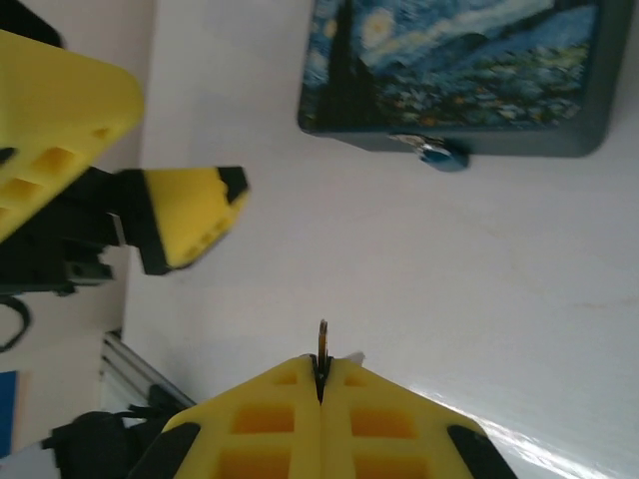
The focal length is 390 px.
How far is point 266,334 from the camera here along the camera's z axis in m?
0.402

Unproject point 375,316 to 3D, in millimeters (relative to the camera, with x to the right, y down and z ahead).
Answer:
(46, 61, 310)

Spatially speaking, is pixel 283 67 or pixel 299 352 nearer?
pixel 299 352

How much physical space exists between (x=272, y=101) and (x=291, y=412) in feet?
1.273

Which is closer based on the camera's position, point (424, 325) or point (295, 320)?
point (424, 325)

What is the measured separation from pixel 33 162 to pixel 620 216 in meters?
0.259

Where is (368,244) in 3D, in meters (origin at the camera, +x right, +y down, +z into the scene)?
(0.042, 0.004, 0.318)

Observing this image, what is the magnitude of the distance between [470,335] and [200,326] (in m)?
0.343

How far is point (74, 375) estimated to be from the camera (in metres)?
0.685

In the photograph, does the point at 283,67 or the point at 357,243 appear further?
the point at 283,67

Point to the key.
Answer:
[321, 344]

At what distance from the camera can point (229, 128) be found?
0.466 meters

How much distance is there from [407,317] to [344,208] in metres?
0.106

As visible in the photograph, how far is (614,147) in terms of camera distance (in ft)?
0.688

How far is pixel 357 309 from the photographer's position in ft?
1.060

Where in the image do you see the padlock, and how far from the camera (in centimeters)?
(439, 152), 24.4 centimeters

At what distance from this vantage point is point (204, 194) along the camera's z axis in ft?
0.690

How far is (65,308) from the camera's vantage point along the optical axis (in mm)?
657

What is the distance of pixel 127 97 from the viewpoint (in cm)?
11.2
